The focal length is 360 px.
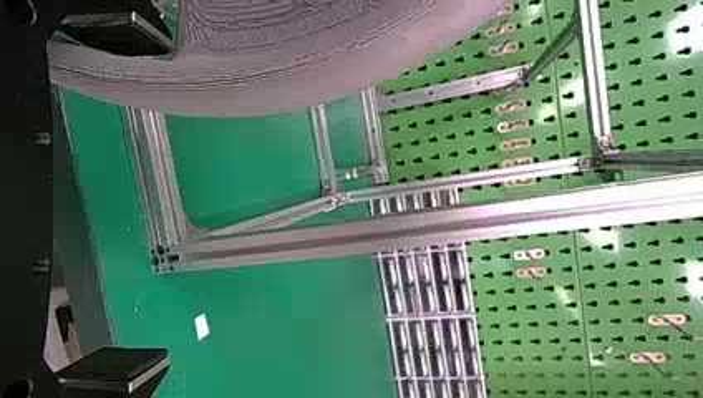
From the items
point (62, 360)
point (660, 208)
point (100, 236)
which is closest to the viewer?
point (660, 208)

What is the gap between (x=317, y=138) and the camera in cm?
62.4

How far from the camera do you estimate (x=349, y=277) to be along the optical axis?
0.709 meters

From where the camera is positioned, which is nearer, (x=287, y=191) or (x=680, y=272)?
(x=287, y=191)

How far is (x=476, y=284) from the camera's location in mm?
1008

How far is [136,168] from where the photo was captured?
255 mm

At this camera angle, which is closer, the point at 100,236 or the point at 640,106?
the point at 100,236

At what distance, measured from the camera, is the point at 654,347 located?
0.908 meters

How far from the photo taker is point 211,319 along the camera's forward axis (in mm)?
316

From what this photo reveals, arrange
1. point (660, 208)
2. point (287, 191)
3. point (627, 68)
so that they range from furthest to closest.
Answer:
1. point (627, 68)
2. point (287, 191)
3. point (660, 208)

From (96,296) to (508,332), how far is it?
1.027 metres

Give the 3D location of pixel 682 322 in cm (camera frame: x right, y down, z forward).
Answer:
(82.3, 30.1, 88.6)

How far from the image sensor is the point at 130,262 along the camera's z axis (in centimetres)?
24.7

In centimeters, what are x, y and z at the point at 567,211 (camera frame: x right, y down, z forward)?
(11.2, 0.5, 18.5)

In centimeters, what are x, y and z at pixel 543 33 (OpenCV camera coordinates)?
(47.7, -42.3, 89.1)

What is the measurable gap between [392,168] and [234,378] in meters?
0.779

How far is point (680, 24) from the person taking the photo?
81.5 centimetres

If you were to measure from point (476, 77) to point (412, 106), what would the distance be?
182 millimetres

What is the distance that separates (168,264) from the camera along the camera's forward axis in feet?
0.859

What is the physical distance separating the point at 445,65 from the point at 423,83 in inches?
2.85

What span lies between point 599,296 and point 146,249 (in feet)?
3.478

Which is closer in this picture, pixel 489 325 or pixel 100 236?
pixel 100 236

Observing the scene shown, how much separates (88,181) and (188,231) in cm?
7.9
